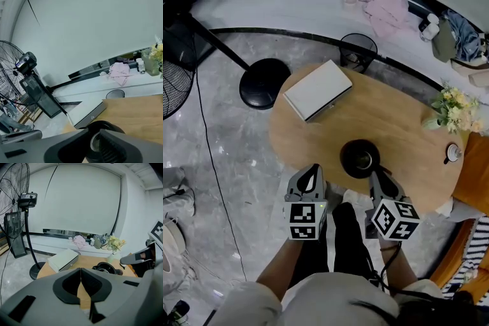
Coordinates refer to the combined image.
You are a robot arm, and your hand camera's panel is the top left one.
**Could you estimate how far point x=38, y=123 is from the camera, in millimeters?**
Around 1683 millimeters

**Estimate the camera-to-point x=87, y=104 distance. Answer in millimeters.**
Around 466 millimeters

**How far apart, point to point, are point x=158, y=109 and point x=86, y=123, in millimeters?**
Around 409 millimeters

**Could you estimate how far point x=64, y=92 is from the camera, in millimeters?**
Around 1434 millimeters

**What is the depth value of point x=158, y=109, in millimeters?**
Around 216 millimeters

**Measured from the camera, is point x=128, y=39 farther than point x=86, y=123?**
Yes

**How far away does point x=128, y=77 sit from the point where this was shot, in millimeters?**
Around 724 millimeters

